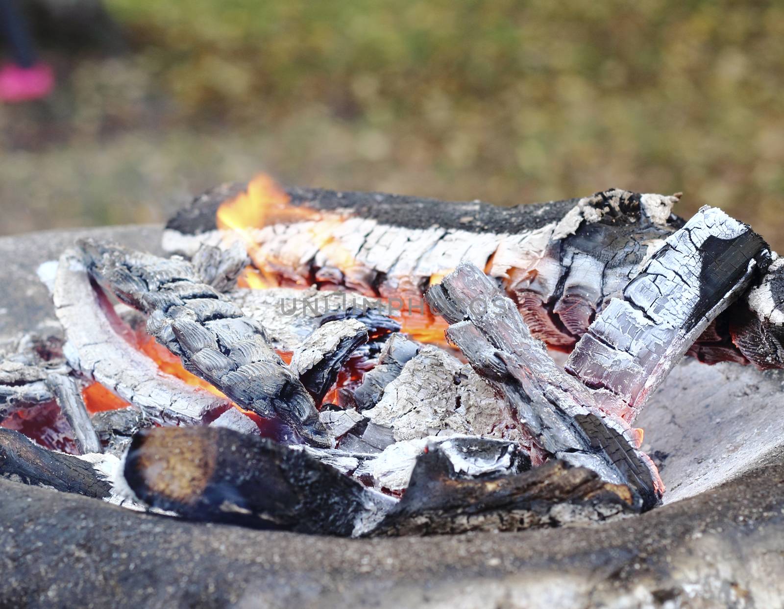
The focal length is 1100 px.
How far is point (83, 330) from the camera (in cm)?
79.6
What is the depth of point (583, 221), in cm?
75.0
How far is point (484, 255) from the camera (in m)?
0.79
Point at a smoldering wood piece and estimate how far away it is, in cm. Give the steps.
Pixel: (451, 235)
Opposite edges: (164, 235), (666, 235)
Span in pixels = 666 - 164 = 502 px
Actual span ≈ 36.7 cm
Distance from the camera = focal length * actual span / span in pixels = 1100 * 36.7 / 502 = 80.4 cm
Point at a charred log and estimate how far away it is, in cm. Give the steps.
Pixel: (246, 481)
Opposite edges: (126, 458), (385, 512)
Span in pixels = sqrt((385 - 126)^2 + (512 - 458)^2) = 265 px
Actual span ≈ 13.9 cm
Distance from the camera = focal length * actual span / span in pixels = 1100 * 13.9 / 265 = 57.7 cm
